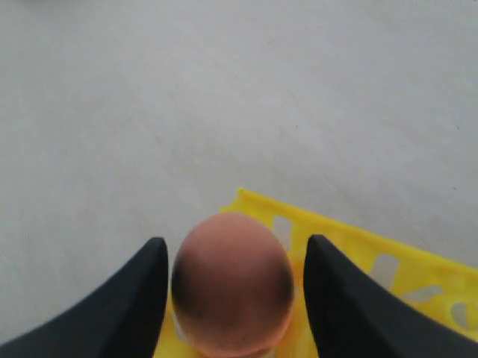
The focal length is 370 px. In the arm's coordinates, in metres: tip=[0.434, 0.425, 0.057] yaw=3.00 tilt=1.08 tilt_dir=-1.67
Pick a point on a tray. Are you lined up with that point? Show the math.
Tray: at (373, 261)
Going straight down, the gripper lands at: (236, 260)
Error right in the picture ~ 0.064 m
Error up in the picture ~ 0.028 m
Picture right, in the arm's axes = (cos(yaw), sin(yaw)) = (cos(3.00), sin(3.00)) = (-0.990, 0.141)
Picture up, in the arm's axes = (-sin(yaw), cos(yaw)) = (-0.141, -0.990)
Move = error right * picture right + error up * picture up = 0.064 * (-0.990, 0.141) + 0.028 * (-0.141, -0.990) = (-0.067, -0.019) m
New position = tip + move = (0.434, 0.425) + (-0.067, -0.019) = (0.367, 0.406) m
Length of the move = sqrt((-0.067)**2 + (-0.019)**2) = 0.070 m
Lined up (within 0.02 m)? 0.070 >= 0.02, so no
